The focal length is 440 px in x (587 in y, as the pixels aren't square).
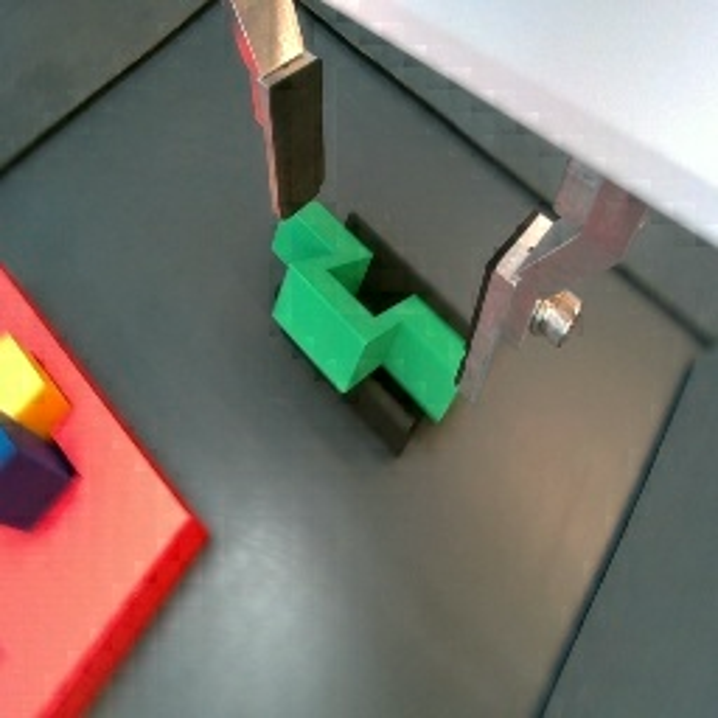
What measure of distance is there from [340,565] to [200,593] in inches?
3.73

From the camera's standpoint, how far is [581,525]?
317 millimetres

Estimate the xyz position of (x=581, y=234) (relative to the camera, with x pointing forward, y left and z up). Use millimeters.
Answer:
(95, -50, 21)

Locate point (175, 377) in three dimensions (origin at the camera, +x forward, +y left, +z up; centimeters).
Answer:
(34.0, 13.6, -0.9)

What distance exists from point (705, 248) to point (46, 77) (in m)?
0.586

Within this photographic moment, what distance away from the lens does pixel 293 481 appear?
12.55 inches

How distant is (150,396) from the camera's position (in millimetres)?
334

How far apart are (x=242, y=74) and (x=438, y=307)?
28.6 cm

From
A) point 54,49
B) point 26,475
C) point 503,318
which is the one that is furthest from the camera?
point 54,49

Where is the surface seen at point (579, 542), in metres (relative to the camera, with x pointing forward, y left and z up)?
(0.313, -0.164, -0.097)

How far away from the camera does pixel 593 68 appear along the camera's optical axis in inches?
2.47

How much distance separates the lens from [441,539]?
1.017 ft

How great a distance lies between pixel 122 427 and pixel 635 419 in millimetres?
377

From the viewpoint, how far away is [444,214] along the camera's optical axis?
0.402m

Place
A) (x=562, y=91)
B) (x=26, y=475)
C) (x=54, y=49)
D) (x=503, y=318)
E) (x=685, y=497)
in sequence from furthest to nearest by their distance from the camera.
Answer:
(x=54, y=49) → (x=685, y=497) → (x=26, y=475) → (x=503, y=318) → (x=562, y=91)

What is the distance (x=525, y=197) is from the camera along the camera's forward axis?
1.355ft

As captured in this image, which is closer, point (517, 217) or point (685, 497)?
point (685, 497)

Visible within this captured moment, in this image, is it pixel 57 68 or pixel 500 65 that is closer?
pixel 500 65

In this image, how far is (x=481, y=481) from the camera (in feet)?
1.066

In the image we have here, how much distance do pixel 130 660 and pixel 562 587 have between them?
29.0 cm

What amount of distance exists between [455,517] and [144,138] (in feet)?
1.243

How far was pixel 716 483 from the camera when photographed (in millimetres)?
298

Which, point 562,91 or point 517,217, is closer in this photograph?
point 562,91
